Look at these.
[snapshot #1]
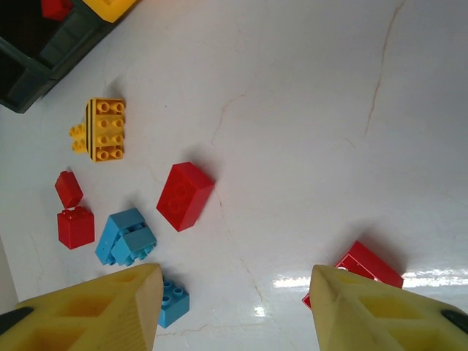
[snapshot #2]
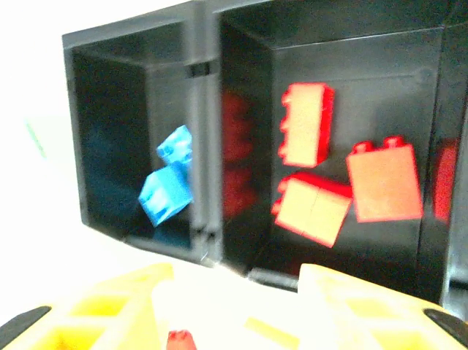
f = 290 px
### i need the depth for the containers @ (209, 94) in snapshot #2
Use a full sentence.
The camera is separated from the containers @ (209, 94) in snapshot #2 by 5.9 inches.

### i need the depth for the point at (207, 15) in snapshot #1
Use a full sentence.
Looking through the camera, the point at (207, 15) in snapshot #1 is about 8.4 inches away.

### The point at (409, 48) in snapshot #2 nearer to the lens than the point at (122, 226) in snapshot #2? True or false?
true

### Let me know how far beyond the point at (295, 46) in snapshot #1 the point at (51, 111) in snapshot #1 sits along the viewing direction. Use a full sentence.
The front-to-back separation from the point at (295, 46) in snapshot #1 back to the point at (51, 111) in snapshot #1 is 8.4 inches.

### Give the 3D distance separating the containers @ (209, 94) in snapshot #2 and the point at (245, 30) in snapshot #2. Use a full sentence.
As the crow flies, the containers @ (209, 94) in snapshot #2 to the point at (245, 30) in snapshot #2 is 1.8 inches.

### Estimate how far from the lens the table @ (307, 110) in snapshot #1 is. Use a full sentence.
The table @ (307, 110) in snapshot #1 has a depth from the camera of 7.1 inches.

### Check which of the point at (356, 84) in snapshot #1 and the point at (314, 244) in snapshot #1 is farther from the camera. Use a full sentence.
Between the point at (314, 244) in snapshot #1 and the point at (356, 84) in snapshot #1, the one that lies farther from the camera is the point at (314, 244) in snapshot #1.

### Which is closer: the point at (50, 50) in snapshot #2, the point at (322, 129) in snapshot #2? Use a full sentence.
Between the point at (50, 50) in snapshot #2 and the point at (322, 129) in snapshot #2, the one more in the foreground is the point at (322, 129) in snapshot #2.

